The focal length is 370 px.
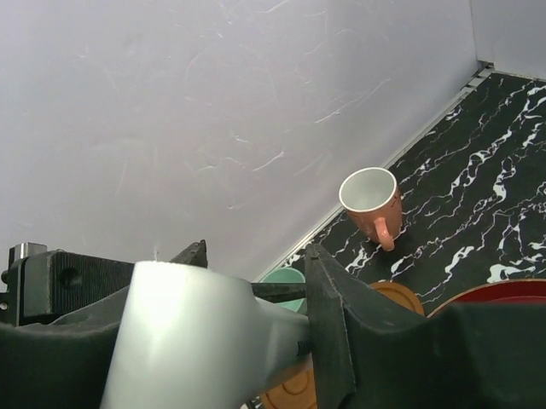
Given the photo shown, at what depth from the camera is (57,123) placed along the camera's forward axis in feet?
1.383

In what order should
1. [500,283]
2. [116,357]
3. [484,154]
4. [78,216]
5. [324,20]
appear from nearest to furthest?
[116,357] < [500,283] < [78,216] < [324,20] < [484,154]

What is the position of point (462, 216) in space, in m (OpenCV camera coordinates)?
(0.279, 0.018, 0.541)

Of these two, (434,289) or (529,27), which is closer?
(434,289)

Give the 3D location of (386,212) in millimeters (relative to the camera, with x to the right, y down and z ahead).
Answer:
(153, 11, 501)

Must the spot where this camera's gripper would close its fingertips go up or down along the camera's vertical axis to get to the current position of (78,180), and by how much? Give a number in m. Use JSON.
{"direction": "up", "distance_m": 0.050}

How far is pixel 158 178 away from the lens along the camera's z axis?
51.4 cm

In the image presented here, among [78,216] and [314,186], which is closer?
[78,216]

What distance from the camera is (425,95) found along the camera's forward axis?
0.712 meters

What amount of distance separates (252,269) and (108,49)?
42.4 cm

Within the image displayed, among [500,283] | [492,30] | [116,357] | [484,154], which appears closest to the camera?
[116,357]

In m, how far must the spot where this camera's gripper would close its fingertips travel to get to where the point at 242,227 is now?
0.483

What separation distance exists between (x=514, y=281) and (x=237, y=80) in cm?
42.9

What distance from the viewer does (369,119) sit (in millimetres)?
667

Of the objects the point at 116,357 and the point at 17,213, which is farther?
the point at 17,213

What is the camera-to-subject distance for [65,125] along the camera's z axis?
427mm

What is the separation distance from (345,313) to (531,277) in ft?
1.592

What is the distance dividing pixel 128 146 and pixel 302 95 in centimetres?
26.7

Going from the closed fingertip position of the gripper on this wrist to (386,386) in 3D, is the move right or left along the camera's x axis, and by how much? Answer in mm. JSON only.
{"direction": "right", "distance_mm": 25}

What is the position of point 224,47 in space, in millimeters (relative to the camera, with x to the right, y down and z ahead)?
(-63, -204, 480)

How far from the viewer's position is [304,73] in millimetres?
556

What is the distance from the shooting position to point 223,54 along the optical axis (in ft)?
1.585

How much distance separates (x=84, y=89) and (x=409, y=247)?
479 millimetres

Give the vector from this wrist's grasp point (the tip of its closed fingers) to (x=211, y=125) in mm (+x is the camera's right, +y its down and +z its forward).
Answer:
(-79, -129, 369)

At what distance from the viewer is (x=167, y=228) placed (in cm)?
55.6

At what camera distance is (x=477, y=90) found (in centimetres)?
68.5

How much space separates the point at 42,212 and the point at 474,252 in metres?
0.566
